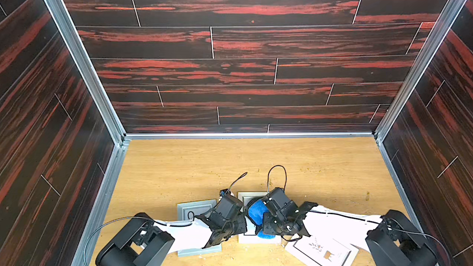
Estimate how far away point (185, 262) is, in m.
0.877
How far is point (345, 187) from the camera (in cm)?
105.4
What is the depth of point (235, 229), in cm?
83.6
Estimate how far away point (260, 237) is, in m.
0.900
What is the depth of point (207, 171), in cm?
111.0
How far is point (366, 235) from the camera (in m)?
0.493
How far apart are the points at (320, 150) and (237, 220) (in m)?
0.544
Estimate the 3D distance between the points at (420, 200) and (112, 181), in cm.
118.0
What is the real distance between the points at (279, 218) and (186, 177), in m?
0.487
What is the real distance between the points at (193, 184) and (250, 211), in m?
0.275
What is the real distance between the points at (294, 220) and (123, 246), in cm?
38.4
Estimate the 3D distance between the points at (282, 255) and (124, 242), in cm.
55.4
